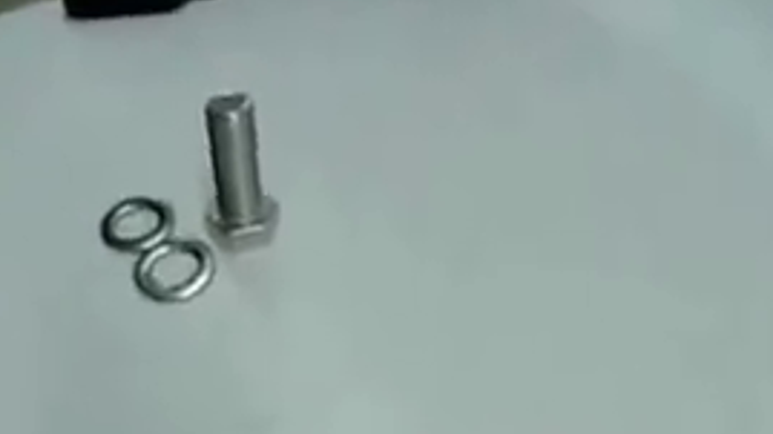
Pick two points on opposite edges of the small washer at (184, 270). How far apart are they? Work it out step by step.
True size ≈ 3.6 cm
Edges: (133, 270), (214, 270)
Size in pixels = 214 - 133 = 81 px
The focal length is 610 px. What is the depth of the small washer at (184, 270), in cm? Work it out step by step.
Distance = focal length × true size / size in pixels = 610 × 3.6 / 81 = 27.1 cm
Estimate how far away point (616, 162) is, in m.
0.310
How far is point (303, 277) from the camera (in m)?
0.257
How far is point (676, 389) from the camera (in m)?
0.215
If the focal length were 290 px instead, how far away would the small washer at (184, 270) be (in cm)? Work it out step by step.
Distance = focal length × true size / size in pixels = 290 × 3.6 / 81 = 12.9 cm
